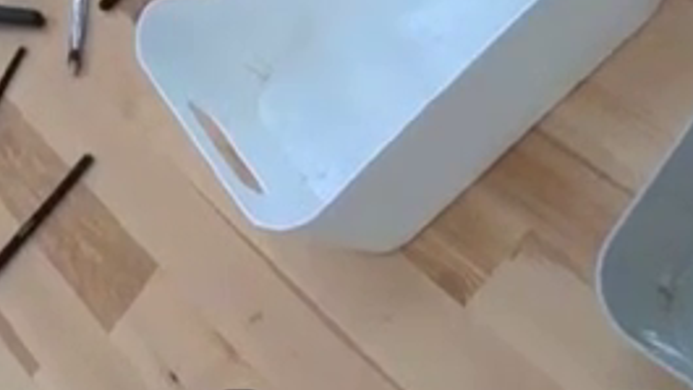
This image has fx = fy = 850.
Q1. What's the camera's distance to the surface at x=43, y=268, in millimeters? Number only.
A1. 482

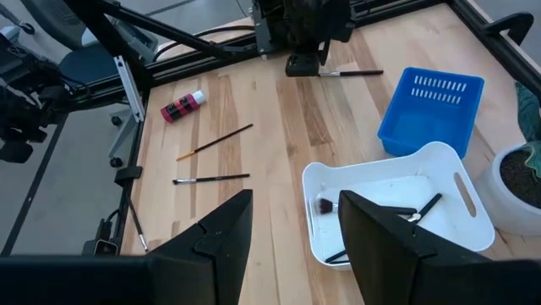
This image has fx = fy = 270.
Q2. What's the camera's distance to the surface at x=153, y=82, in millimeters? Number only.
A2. 699

